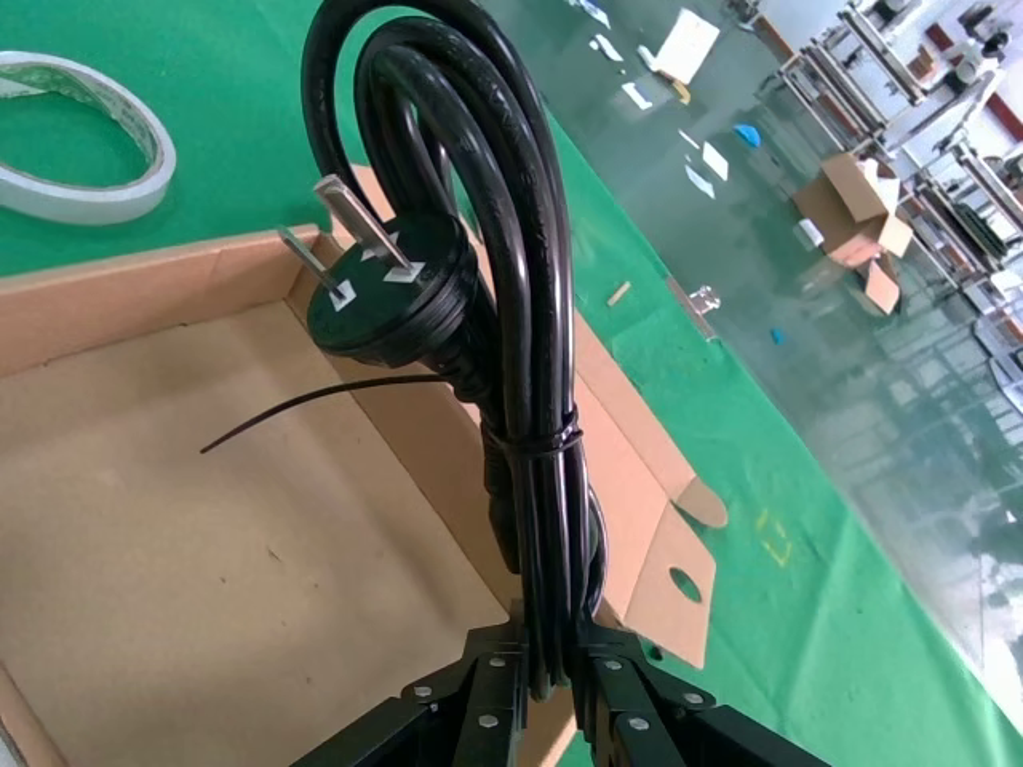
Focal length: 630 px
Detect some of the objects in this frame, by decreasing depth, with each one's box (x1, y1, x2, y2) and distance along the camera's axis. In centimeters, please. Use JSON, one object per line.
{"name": "metal rack", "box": [777, 5, 927, 150], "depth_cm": 560.3}
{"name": "metal rack", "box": [951, 144, 1023, 233], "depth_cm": 549.2}
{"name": "open brown cardboard box", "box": [793, 153, 913, 268], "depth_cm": 371.9}
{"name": "white paper sheet", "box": [654, 10, 719, 85], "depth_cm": 358.0}
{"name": "white paper sheet", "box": [702, 142, 729, 181], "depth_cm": 354.8}
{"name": "cardboard box on floor", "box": [0, 233, 726, 764], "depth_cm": 42.4}
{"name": "white tape roll", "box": [0, 51, 176, 225], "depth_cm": 31.1}
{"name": "open brown cardboard box", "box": [0, 233, 726, 767], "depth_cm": 24.2}

